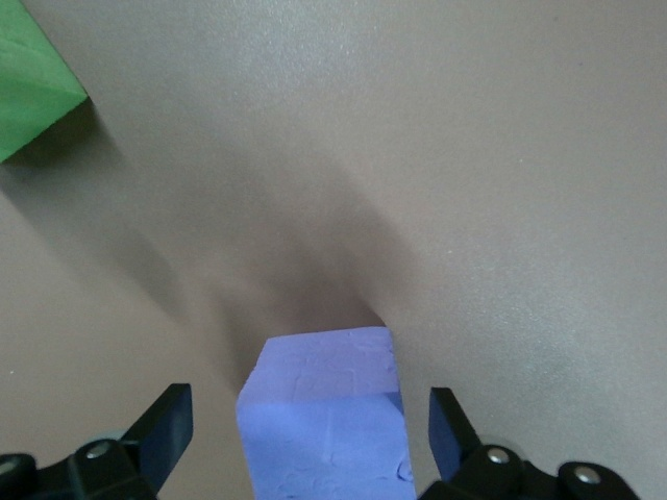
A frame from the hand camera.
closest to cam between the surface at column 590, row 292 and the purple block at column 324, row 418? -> The purple block at column 324, row 418 is closest.
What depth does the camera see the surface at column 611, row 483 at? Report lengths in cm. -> Around 9.3 centimeters.
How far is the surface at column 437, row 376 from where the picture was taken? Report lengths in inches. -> Close to 7.8 inches.
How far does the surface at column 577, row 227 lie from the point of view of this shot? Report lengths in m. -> It's roughly 0.179 meters from the lens.
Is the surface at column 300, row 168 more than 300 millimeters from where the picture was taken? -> No.
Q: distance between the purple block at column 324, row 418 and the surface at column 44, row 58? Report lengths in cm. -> It comes to 18.2 centimeters.
